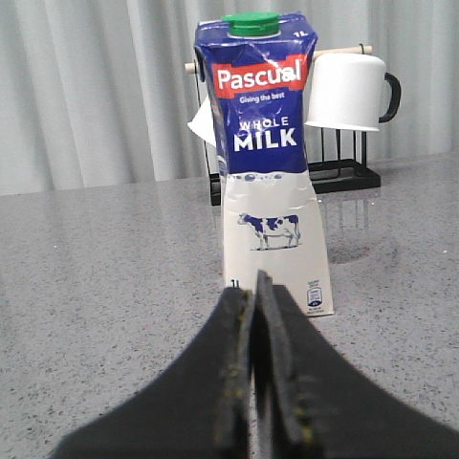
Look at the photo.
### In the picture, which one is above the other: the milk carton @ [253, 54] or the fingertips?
The milk carton @ [253, 54]

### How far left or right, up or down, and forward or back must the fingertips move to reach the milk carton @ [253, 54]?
Right by 0.003 metres, up by 0.060 metres and forward by 0.185 metres

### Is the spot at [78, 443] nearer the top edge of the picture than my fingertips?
No

